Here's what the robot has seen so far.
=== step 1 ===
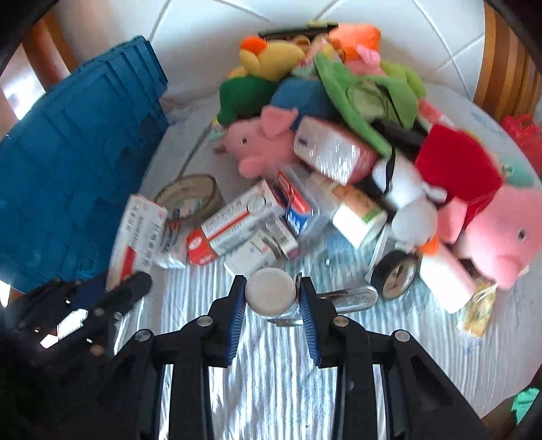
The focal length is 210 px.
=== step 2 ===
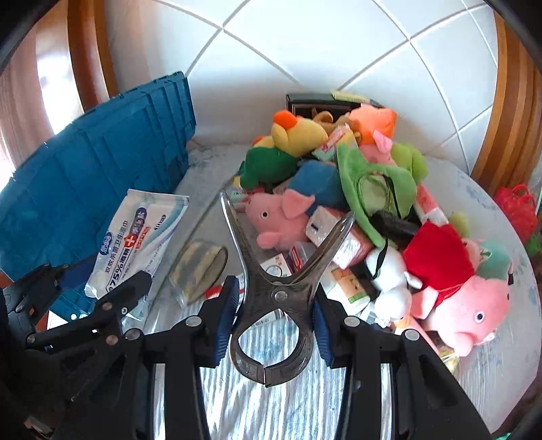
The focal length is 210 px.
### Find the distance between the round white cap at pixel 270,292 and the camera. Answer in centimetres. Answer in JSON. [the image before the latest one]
{"result_cm": 11}

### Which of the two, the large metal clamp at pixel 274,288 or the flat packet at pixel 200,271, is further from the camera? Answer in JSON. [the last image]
{"result": "flat packet"}

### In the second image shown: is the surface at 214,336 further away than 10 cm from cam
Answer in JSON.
{"result": false}

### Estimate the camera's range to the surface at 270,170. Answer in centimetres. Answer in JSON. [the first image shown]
{"result_cm": 27}

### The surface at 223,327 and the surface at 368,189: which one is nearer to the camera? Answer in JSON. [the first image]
{"result": "surface at 223,327"}

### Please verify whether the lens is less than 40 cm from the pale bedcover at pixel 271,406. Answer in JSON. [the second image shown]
{"result": true}

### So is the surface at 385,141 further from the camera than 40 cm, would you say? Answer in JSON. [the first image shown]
{"result": false}

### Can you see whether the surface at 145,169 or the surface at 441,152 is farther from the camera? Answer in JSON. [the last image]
{"result": "surface at 441,152"}

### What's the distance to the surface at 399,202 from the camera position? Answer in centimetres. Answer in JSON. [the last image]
{"result_cm": 32}

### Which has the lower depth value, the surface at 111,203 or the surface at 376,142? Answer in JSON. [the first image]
{"result": "surface at 376,142"}

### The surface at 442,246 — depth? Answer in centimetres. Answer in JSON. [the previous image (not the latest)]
{"result_cm": 17}

